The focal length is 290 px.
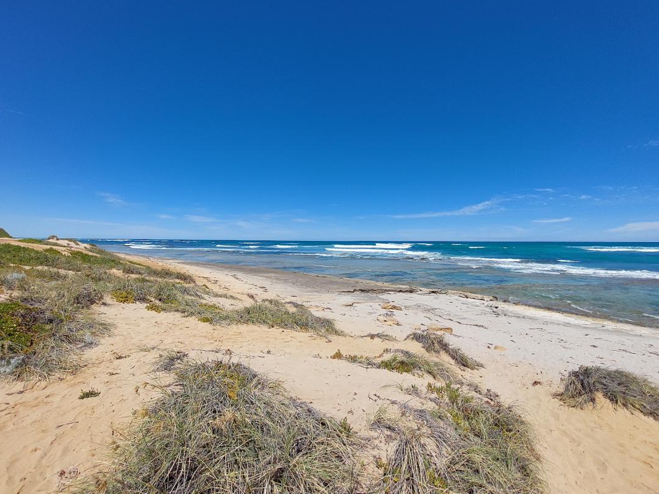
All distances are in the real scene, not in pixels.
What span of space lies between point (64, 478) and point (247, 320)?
6.00m

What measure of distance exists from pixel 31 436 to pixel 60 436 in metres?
0.34

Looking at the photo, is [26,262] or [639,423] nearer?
[639,423]

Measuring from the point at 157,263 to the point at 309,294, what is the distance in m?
16.2

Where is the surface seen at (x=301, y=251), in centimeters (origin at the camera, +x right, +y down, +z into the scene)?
(-684, 125, 7239)

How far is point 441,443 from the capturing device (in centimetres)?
345

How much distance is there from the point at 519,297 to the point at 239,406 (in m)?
18.6

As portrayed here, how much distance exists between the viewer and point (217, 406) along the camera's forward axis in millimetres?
3679

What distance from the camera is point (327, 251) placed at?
234 feet

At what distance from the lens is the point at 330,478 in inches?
116

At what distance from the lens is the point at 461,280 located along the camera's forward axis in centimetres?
2405

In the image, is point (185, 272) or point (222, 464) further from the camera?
point (185, 272)

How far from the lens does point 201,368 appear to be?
4.53m

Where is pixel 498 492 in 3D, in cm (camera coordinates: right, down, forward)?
(184, 267, 309)

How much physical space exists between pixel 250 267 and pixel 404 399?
31132 mm

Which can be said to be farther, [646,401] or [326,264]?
[326,264]

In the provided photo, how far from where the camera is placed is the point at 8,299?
7046mm

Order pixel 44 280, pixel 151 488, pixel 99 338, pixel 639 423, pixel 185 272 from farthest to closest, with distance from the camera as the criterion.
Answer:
1. pixel 185 272
2. pixel 44 280
3. pixel 99 338
4. pixel 639 423
5. pixel 151 488

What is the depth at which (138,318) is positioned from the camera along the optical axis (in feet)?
27.0

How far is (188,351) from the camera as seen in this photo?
6.04 meters

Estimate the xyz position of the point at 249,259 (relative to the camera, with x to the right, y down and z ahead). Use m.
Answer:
(-12.04, 2.09, 45.01)

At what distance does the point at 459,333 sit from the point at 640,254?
74228mm

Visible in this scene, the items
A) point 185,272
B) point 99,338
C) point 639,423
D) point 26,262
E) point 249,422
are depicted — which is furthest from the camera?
point 185,272
